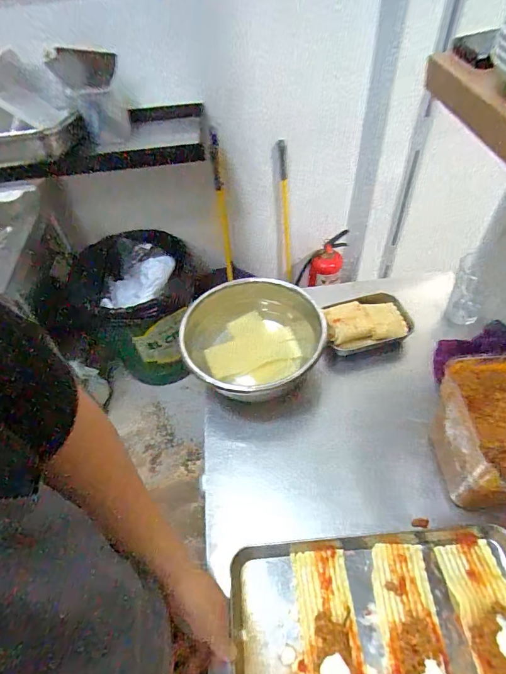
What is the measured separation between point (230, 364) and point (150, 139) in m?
0.759

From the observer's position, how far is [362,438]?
27.24 inches

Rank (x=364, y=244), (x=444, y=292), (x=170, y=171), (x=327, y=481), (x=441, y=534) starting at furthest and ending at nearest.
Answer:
(x=364, y=244)
(x=170, y=171)
(x=444, y=292)
(x=327, y=481)
(x=441, y=534)

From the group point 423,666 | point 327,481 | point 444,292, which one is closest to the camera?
point 423,666

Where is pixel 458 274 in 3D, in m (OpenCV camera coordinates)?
(0.402, -0.123, 0.763)

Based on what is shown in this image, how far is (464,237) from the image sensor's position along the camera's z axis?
1.634 meters

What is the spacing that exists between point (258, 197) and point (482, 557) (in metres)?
1.318

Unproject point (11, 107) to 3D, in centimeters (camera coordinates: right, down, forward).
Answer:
(-63.8, -60.7, 102.7)

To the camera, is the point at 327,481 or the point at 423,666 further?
the point at 327,481

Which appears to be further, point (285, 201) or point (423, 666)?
point (285, 201)

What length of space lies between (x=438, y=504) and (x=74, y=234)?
1429 mm

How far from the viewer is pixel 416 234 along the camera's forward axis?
5.464 feet

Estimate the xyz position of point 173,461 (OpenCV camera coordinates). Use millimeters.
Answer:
(-297, 467, 1455)

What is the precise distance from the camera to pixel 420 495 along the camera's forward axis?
2.047 feet

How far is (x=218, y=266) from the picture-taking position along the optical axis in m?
1.653

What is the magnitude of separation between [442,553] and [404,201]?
4.386ft

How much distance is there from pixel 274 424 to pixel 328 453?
109 millimetres

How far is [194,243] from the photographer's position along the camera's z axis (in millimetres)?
1537

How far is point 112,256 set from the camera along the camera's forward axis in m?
1.450

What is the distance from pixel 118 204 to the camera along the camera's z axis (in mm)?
1444

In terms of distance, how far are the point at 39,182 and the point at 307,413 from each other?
123.7 centimetres

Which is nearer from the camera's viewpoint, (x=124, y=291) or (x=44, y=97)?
(x=44, y=97)

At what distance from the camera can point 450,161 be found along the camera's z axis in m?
1.372
